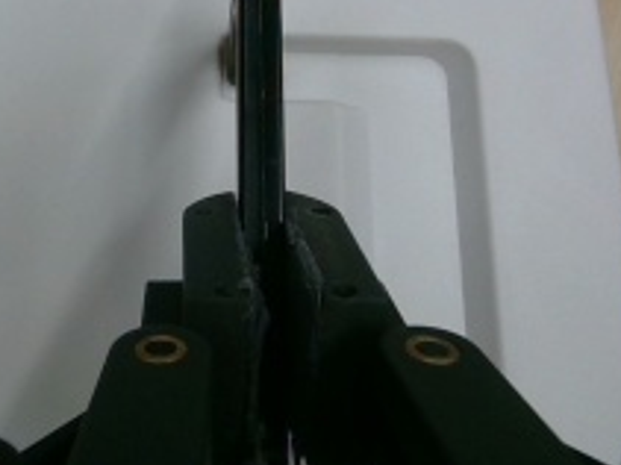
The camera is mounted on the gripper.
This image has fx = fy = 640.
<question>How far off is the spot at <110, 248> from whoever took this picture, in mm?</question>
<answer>About 181 mm.</answer>
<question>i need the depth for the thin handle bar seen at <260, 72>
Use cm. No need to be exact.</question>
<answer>About 12 cm.</answer>
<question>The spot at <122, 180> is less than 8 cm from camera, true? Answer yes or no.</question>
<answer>No.</answer>
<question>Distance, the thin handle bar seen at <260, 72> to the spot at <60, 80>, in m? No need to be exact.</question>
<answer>About 0.09 m.</answer>
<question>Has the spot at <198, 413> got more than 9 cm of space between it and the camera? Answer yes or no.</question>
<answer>No.</answer>
